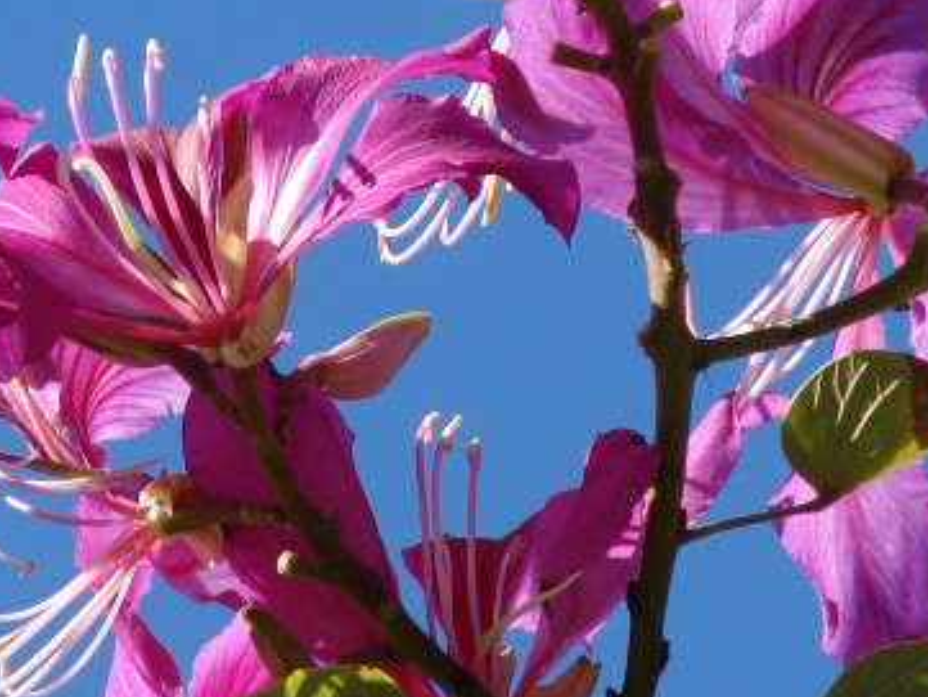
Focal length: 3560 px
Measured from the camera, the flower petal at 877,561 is 56.5 cm away.
